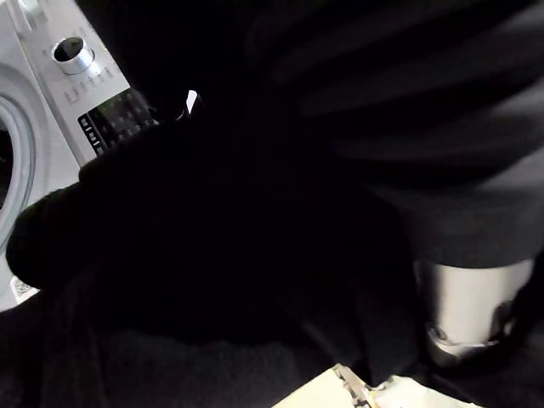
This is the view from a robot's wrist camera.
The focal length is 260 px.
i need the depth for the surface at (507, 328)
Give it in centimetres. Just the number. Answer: 10.6
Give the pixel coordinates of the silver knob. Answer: (73, 53)
